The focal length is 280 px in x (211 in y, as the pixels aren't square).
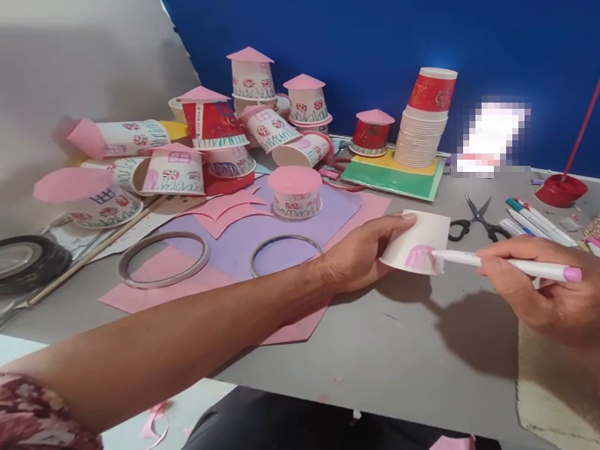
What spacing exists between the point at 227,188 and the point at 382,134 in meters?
0.271

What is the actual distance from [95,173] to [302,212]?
224 mm

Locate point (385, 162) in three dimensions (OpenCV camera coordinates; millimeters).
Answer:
(147, -145, 465)

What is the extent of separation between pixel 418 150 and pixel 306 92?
0.702 feet

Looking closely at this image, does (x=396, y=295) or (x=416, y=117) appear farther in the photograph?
(x=416, y=117)

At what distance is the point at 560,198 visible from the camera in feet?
1.195

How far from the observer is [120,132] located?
0.391 m

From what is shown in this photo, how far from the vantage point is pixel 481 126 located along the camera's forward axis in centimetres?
39.2

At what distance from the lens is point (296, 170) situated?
36.0 cm

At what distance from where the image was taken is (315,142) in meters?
0.424

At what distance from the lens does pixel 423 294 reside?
0.316 meters

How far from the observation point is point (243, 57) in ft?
1.289

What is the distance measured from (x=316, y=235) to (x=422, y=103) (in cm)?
29.1

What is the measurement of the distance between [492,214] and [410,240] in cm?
21.8

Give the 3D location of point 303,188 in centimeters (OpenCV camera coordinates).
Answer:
(0.4, -6.0, 35.4)

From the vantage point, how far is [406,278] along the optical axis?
0.332 metres

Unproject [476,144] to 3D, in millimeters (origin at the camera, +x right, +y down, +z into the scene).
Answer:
(290, -176, 398)

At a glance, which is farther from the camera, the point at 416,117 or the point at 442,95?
the point at 416,117

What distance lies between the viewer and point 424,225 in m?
0.258

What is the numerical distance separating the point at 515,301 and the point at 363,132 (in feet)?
1.282
